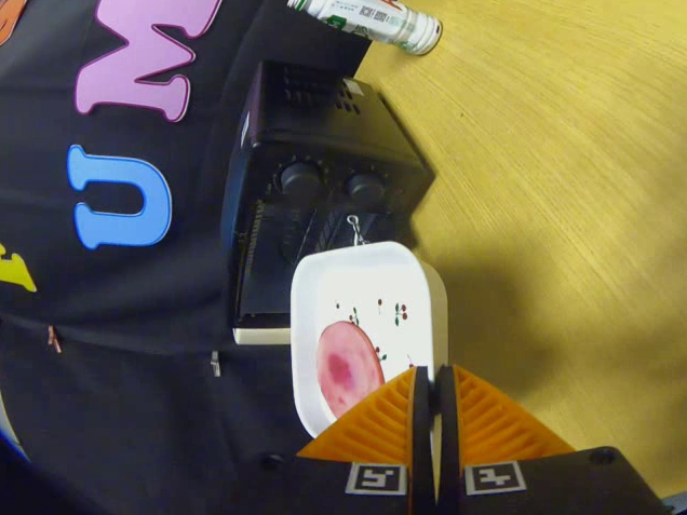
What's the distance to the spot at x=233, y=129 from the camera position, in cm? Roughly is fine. 74 centimetres
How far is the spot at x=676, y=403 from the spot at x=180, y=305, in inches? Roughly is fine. 48 inches
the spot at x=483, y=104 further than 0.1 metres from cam yes
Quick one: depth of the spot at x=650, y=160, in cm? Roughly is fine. 15 centimetres
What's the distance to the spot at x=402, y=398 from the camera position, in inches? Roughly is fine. 5 inches
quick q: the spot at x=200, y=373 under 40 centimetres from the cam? no
